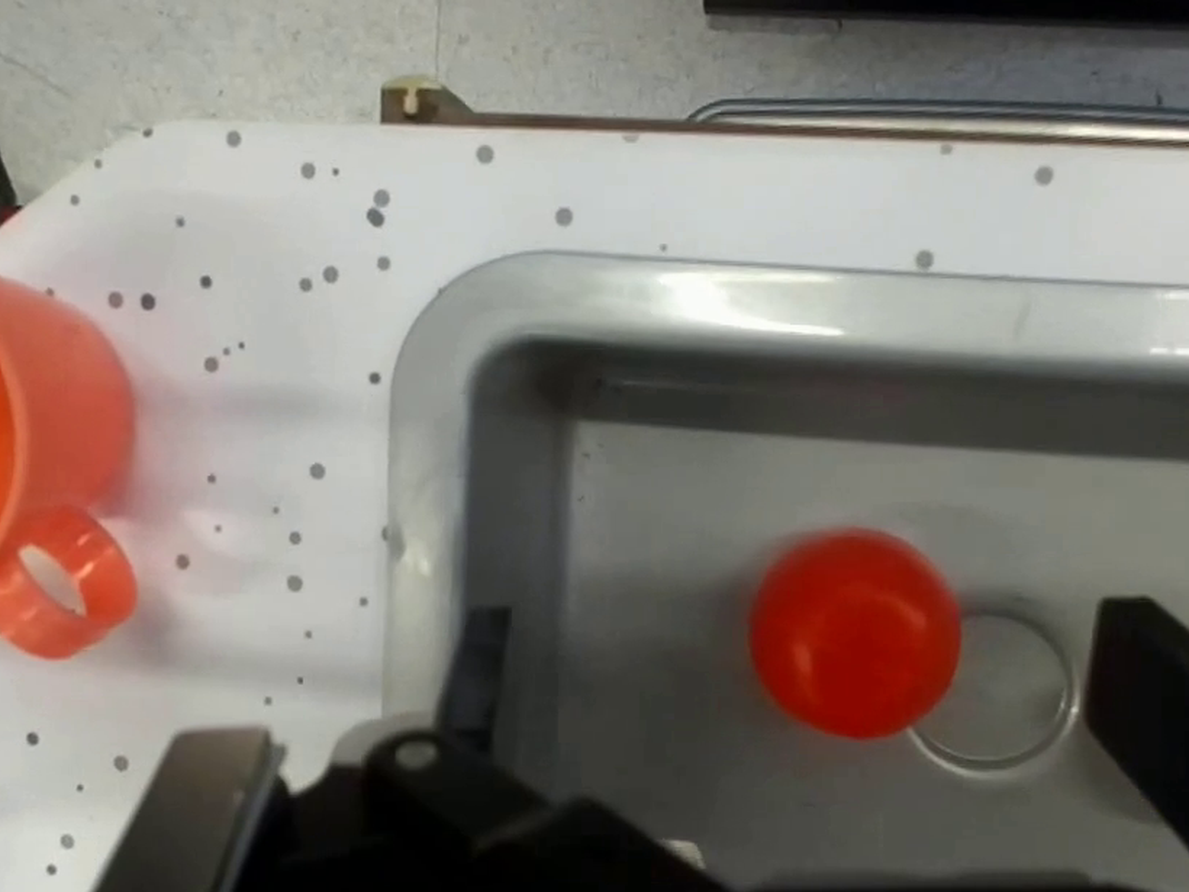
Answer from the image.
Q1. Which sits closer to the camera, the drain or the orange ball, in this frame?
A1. the orange ball

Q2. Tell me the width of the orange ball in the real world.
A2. 4.2 cm

